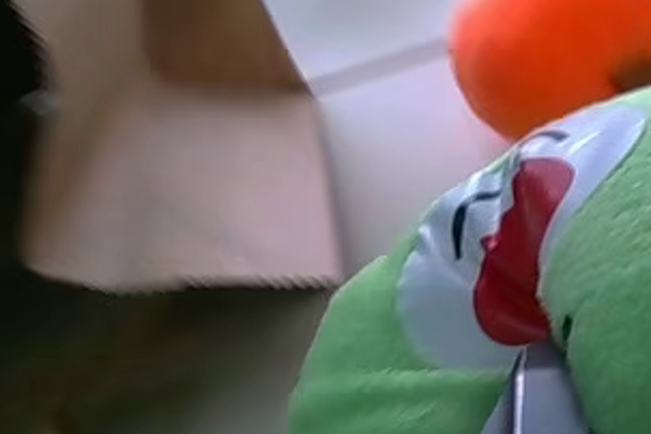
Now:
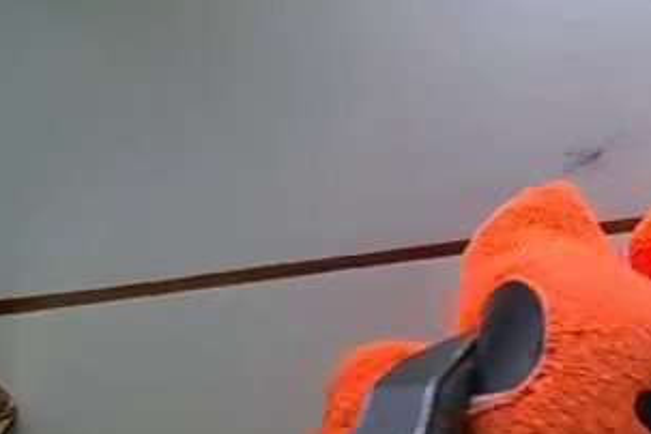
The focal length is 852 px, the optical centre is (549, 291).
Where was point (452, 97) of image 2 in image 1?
out of view
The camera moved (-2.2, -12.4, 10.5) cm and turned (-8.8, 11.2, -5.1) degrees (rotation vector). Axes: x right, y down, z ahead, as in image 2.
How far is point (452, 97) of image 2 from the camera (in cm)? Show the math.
Same point in image 1: out of view, so can't triangulate
Depth by eye ≈ 15.7 cm
